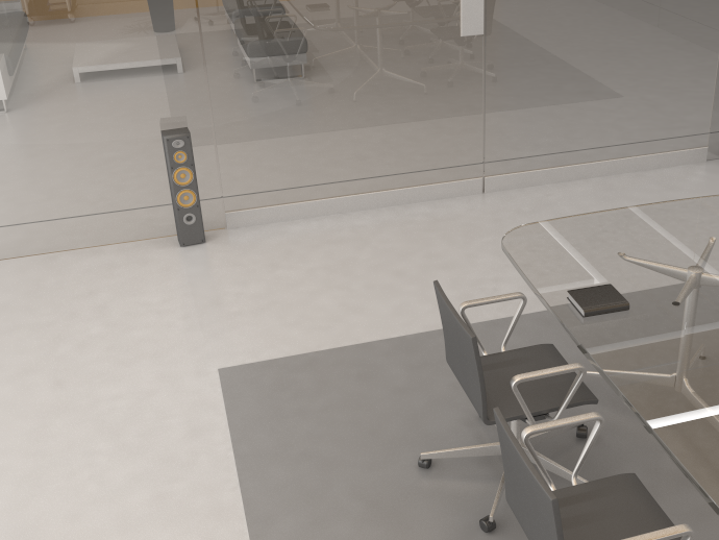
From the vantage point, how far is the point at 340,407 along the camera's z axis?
163 inches

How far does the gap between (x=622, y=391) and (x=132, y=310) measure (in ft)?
9.66

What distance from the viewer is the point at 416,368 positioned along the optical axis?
437cm

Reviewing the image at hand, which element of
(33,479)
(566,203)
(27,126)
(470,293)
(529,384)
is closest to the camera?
(529,384)

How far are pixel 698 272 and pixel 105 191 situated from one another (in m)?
3.52

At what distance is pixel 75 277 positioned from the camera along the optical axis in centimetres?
539

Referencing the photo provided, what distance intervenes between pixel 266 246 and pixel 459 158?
1404 mm

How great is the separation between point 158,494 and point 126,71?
8.58ft

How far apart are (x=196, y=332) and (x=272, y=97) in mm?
1580

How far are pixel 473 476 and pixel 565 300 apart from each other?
0.81 metres

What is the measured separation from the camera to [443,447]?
385cm

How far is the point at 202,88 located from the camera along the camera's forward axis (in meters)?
5.45

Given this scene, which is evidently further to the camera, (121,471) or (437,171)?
(437,171)

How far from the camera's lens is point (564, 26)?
19.0 ft

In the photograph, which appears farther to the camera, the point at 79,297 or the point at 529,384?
the point at 79,297

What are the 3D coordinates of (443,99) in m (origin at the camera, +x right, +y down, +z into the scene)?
(0.53, -1.08, 5.81)

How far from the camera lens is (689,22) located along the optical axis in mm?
5962

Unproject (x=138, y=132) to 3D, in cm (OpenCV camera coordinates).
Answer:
(-129, -80, 549)

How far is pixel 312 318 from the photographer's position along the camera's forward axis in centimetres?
485

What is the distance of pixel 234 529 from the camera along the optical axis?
3.52 m

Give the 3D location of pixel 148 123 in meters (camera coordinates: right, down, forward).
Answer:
(-1.22, -0.85, 5.47)

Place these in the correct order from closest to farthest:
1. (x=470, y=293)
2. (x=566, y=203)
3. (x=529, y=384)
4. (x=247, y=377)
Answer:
1. (x=529, y=384)
2. (x=247, y=377)
3. (x=470, y=293)
4. (x=566, y=203)

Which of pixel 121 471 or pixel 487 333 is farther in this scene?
pixel 487 333
